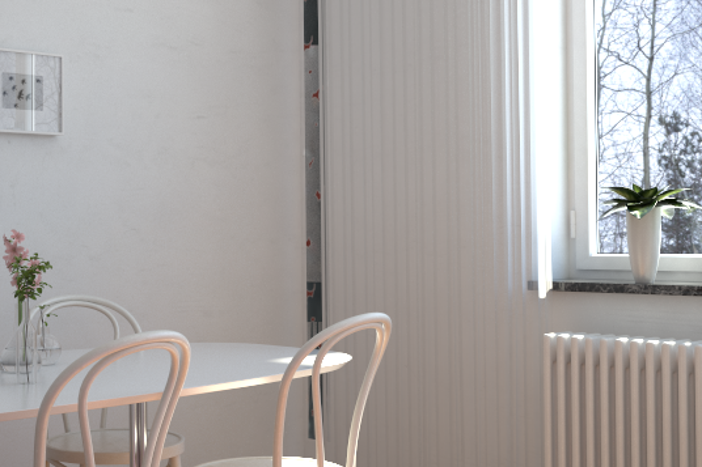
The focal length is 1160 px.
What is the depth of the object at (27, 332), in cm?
262.8
